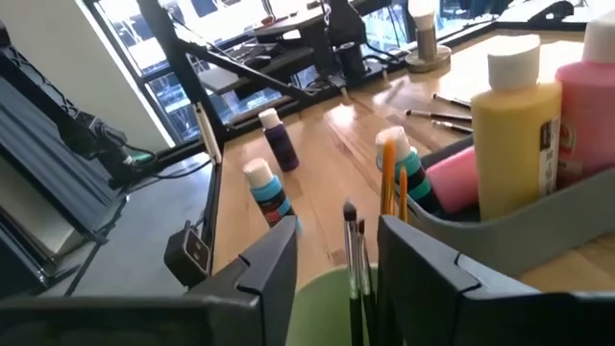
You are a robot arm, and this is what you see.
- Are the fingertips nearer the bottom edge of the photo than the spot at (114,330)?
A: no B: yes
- A
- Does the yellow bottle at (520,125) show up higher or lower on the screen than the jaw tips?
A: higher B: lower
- A
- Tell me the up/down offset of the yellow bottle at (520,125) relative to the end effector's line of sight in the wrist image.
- Up 17 millimeters
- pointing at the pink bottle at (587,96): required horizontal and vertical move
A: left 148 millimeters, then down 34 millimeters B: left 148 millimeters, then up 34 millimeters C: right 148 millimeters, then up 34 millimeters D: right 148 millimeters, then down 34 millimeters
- C
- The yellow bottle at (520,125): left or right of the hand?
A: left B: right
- B
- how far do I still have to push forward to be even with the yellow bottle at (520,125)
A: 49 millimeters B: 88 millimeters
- B
